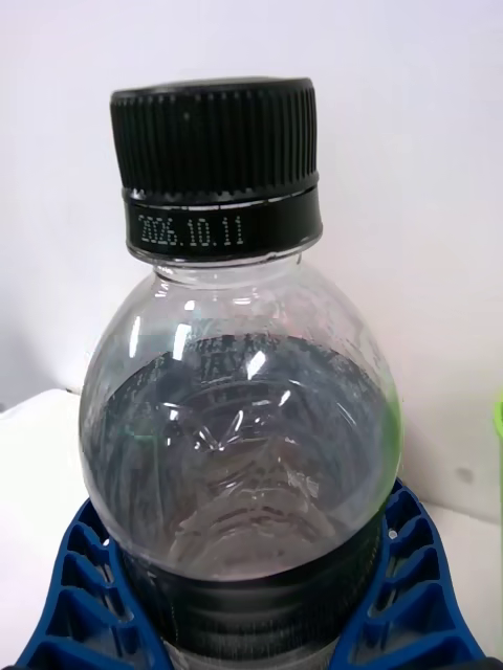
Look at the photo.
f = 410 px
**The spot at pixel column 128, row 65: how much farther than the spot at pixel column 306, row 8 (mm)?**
137

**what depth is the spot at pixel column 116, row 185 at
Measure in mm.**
570

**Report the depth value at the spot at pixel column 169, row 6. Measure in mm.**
414

